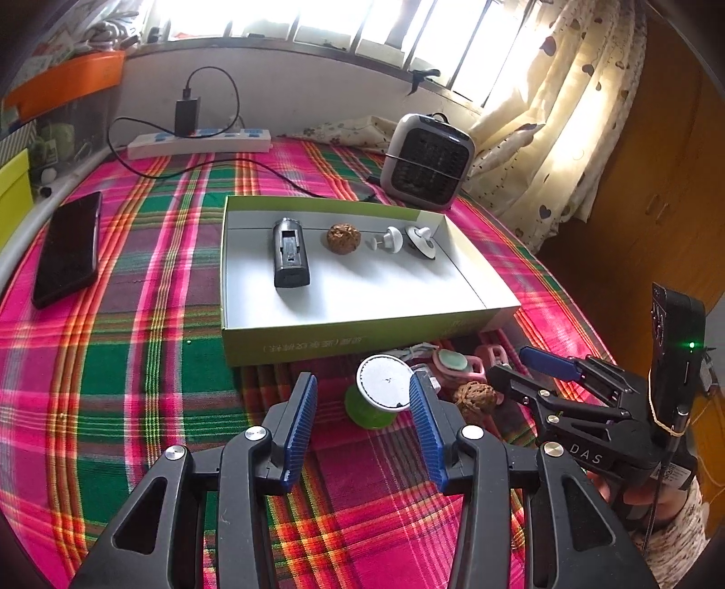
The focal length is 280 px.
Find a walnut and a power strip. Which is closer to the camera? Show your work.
Walnut: pixel (343, 238), depth ≈ 23.5 cm
Power strip: pixel (248, 140), depth ≈ 36.4 cm
Comparison: 23.5 < 36.4
Answer: walnut
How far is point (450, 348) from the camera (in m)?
0.21
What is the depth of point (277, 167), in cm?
35.3
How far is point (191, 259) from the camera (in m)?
0.19
